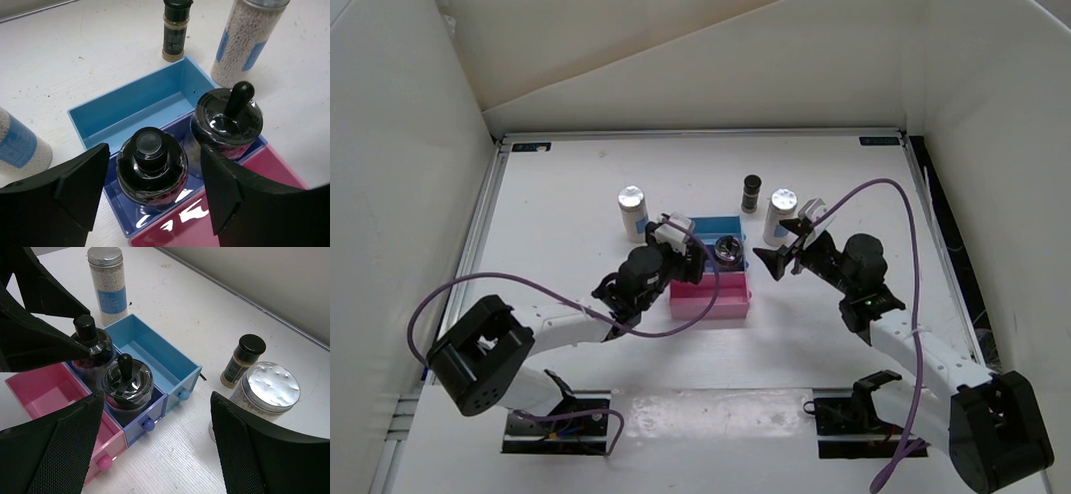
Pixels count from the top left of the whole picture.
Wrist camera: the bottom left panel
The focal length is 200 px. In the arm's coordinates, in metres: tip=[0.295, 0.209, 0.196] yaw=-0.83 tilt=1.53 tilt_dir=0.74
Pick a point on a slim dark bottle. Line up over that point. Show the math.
Slim dark bottle: pixel (242, 360)
Spot straight below the gripper: (151, 460)
Error right in the image ~ 0.136 m
Error up in the image ~ 0.132 m
Image right, in the arm's axes = (cos(yaw), sin(yaw)) = (cos(-0.83), sin(-0.83)) = (0.675, -0.738)
Image up, in the arm's axes = (-sin(yaw), cos(yaw)) = (0.738, 0.675)
Move = error right * image right + error up * image up = 0.136 * (0.675, -0.738) + 0.132 * (0.738, 0.675) = (0.189, -0.011) m
Target = tip + move = (0.295, 0.209) + (0.189, -0.011) = (0.484, 0.198) m
Length of the move = sqrt(0.189**2 + (-0.011)**2) = 0.189 m
Lined up before the move (within 0.02 m)? 0.189 >= 0.02, so no
